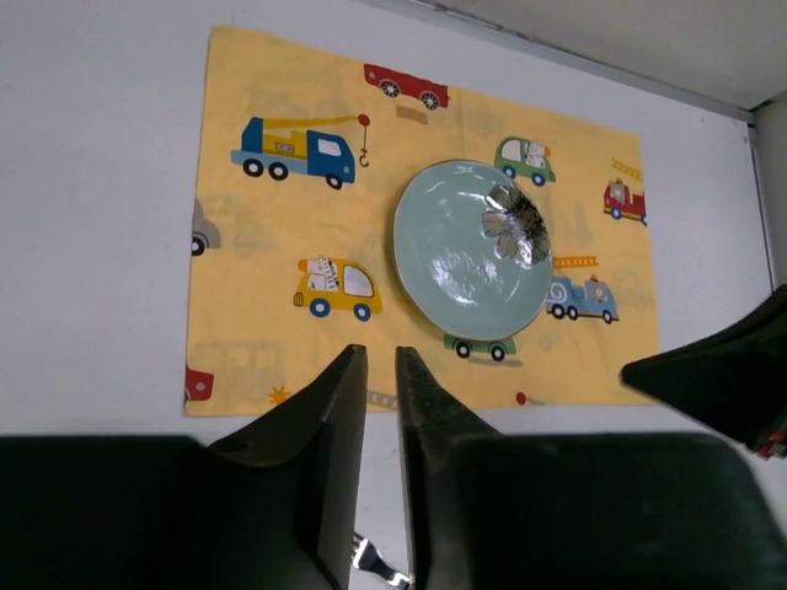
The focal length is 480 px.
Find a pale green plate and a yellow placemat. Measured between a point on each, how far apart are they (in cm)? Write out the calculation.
Pale green plate: at (471, 267), depth: about 52.1 cm
Yellow placemat: at (317, 135), depth: about 48.0 cm
Difference across the image: about 20.5 cm
Depth difference = 52.1 - 48.0 = 4.1 cm
Total distance = sqrt(difference across the image^2 + depth difference^2) = sqrt(20.5^2 + 4.1^2) = 20.9 cm
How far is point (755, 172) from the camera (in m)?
0.778
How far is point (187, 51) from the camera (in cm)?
44.4
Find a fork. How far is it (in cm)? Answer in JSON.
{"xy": [367, 559], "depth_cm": 43.3}
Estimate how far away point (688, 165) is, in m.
0.710
